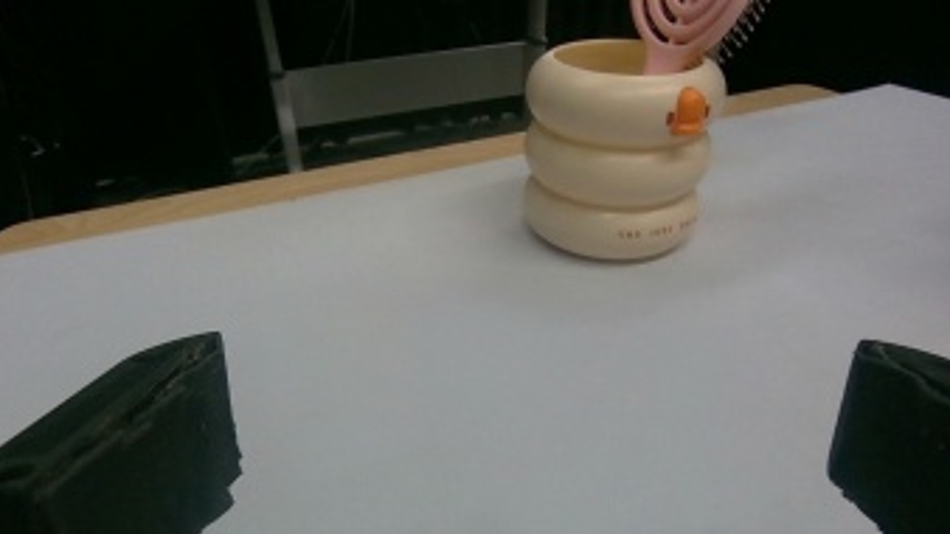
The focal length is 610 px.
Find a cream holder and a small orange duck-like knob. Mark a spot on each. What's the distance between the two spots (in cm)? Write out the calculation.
Cream holder: at (616, 144), depth ≈ 30.2 cm
Small orange duck-like knob: at (687, 116), depth ≈ 28.9 cm
Gap in the image plane ≈ 3.2 cm
Depth gap = 30.2 - 28.9 = 1.3 cm
Total distance = √(gap in the image plane² + depth gap²) = √(3.2² + 1.3²) = 3.5 cm
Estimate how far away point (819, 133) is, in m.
0.506
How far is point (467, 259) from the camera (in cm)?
35.1
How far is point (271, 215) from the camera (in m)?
0.403
